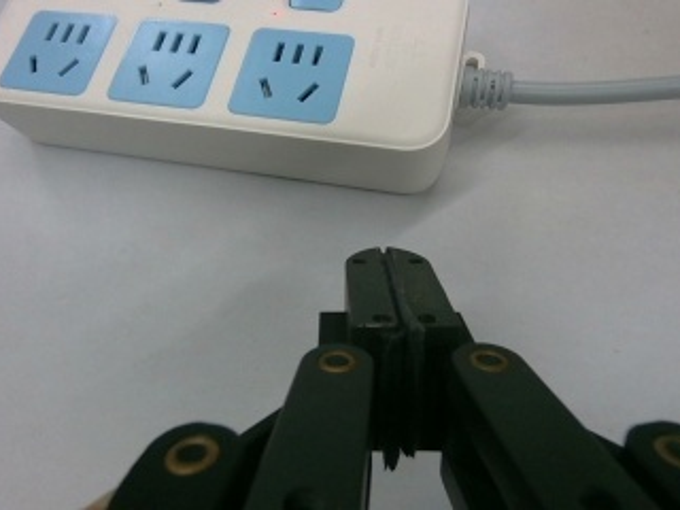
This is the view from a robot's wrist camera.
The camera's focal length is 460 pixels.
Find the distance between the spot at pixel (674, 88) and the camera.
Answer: 5 inches
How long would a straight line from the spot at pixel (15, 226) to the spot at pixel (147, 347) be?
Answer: 3 inches
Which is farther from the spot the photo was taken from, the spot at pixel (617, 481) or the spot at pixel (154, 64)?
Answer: The spot at pixel (154, 64)
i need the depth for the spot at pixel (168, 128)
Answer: 6 inches
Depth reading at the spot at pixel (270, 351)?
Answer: 6 inches
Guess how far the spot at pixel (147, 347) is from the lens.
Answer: 6 inches
